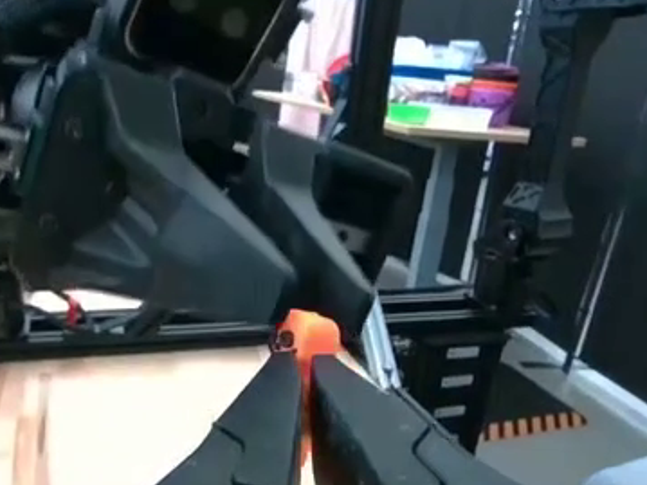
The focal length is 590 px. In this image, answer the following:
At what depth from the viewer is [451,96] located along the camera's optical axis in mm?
2373

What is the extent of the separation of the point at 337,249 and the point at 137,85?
65 mm

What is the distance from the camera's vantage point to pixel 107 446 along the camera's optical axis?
0.425 metres

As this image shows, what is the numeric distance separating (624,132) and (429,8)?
131.9cm

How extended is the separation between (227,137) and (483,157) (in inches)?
96.62

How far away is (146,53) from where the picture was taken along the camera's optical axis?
17.9 centimetres

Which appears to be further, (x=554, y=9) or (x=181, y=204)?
(x=554, y=9)

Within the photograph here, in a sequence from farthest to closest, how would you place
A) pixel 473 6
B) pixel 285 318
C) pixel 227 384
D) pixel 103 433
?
pixel 473 6
pixel 227 384
pixel 103 433
pixel 285 318

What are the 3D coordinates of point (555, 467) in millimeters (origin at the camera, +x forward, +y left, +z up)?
(1920, -737, -723)

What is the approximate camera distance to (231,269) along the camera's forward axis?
0.114 meters

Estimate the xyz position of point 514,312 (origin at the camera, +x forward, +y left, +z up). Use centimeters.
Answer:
(76.7, -23.8, -9.0)

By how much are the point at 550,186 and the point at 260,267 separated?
69.5 cm

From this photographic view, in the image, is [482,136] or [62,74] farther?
[482,136]

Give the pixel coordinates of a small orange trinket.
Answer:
(305, 330)

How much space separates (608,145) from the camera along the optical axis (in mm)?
2502

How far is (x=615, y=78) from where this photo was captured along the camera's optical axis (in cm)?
248.1

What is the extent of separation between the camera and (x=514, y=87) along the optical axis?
7.540 feet

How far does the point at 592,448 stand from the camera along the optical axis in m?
2.072
